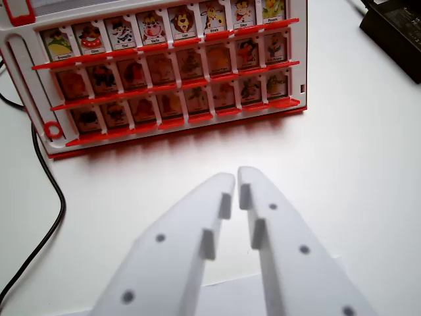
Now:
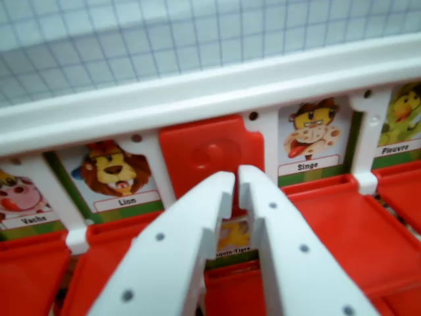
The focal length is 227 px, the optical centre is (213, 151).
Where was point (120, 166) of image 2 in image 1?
[184, 19]
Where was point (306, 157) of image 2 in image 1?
[242, 20]
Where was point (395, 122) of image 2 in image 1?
[269, 8]
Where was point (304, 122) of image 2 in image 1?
[239, 6]
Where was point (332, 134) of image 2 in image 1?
[249, 11]
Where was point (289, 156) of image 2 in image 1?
[236, 20]
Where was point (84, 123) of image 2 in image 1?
out of view
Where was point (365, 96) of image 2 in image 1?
out of view
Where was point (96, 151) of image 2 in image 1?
[179, 12]
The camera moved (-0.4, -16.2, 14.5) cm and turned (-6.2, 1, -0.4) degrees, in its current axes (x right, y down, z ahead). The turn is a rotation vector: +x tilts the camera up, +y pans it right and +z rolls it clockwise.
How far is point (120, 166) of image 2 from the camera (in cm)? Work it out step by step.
Same point in image 1: (184, 19)
Lens distortion: small
With the camera's turn undone = (184, 19) rotated by (6.2, -1, 0.4) degrees = (179, -17)
Disparity in y = -17 - 166 = -183 px
Pixels from centre = -17 - 151 = -168 px
Depth = (focal length · move down - pixels from centre · move ahead) / disparity = (227 · (-16.2) - (-168) · 14.5) / (-183) = (-3677.4 - (-2436)) / (-183) = -1241.4 / (-183) = 6.8 cm
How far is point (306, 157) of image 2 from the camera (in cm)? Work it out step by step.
Same point in image 1: (242, 20)
Lens distortion: small
With the camera's turn undone = (242, 20) rotated by (6.2, -1, 0.4) degrees = (241, -15)
Disparity in y = -15 - 157 = -172 px
Pixels from centre = -15 - 151 = -166 px
Depth = (focal length · move down - pixels from centre · move ahead) / disparity = (227 · (-16.2) - (-166) · 14.5) / (-172) = (-3677.4 - (-2407)) / (-172) = -1270.4 / (-172) = 7.4 cm
